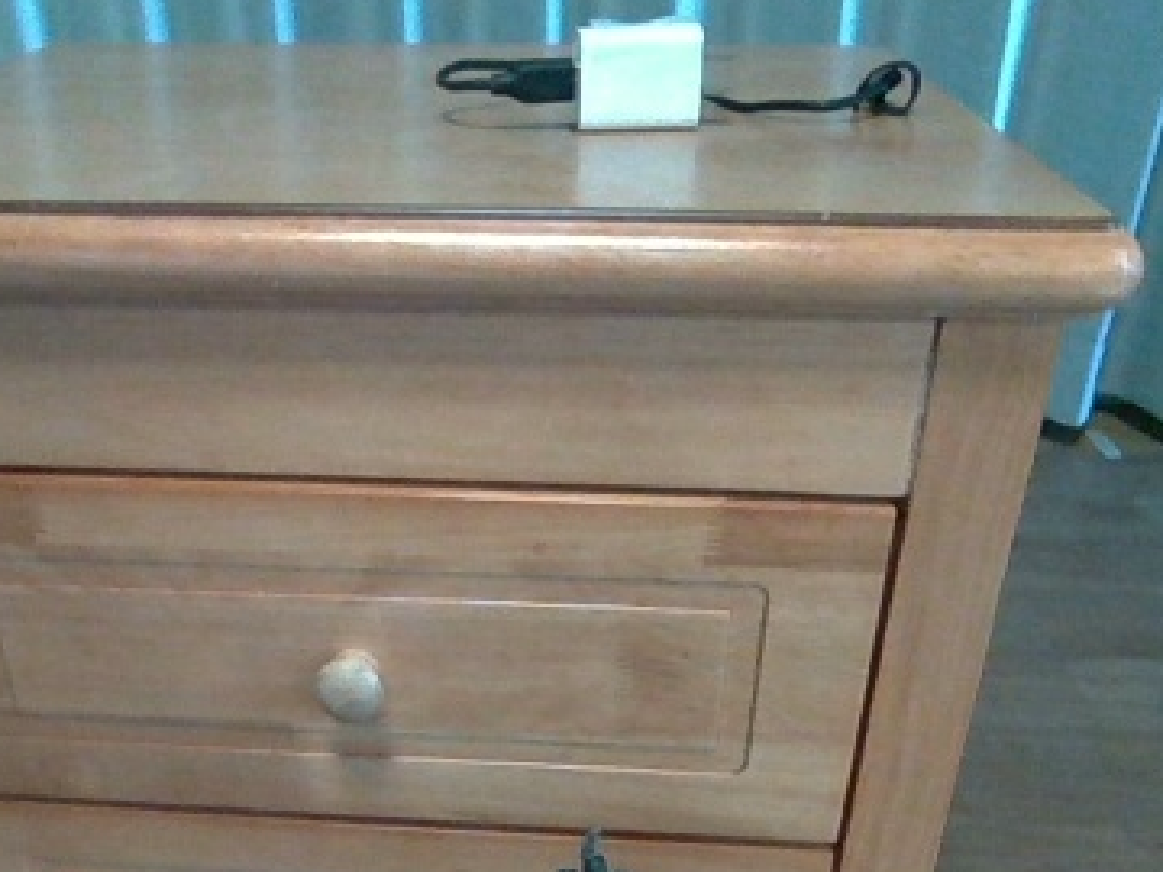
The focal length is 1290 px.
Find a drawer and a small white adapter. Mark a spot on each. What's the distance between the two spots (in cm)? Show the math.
Drawer: at (192, 644), depth ≈ 48.1 cm
Small white adapter: at (638, 66), depth ≈ 49.6 cm
Difference in the image plane ≈ 28.0 cm
Depth difference = 49.6 - 48.1 = 1.5 cm
Distance = sqrt(difference in the image plane^2 + depth difference^2) = sqrt(28.0^2 + 1.5^2) = 28.0 cm
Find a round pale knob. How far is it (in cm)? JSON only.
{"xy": [350, 686], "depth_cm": 46.0}
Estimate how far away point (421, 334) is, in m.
0.411
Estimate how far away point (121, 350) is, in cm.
42.5
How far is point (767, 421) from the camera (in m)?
0.414
